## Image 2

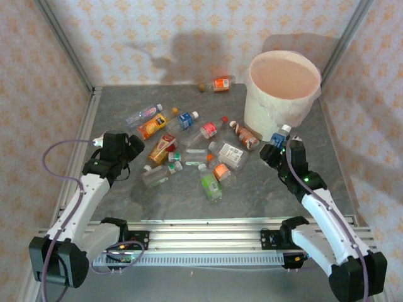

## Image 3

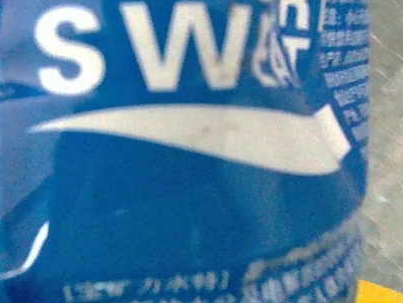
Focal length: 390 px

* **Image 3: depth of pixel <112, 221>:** 50mm
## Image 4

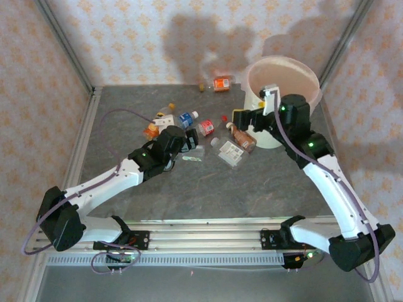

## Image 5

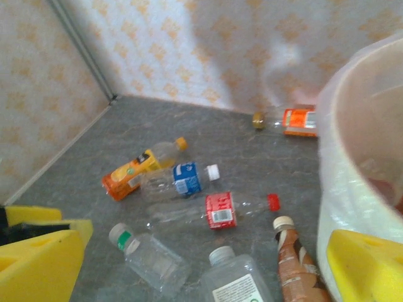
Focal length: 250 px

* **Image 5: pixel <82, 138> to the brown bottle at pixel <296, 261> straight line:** 673mm
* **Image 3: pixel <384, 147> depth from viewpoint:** 229mm
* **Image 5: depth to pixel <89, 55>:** 800mm
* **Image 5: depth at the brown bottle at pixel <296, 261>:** 346mm
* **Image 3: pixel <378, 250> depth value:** 217mm
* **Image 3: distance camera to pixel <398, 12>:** 245mm
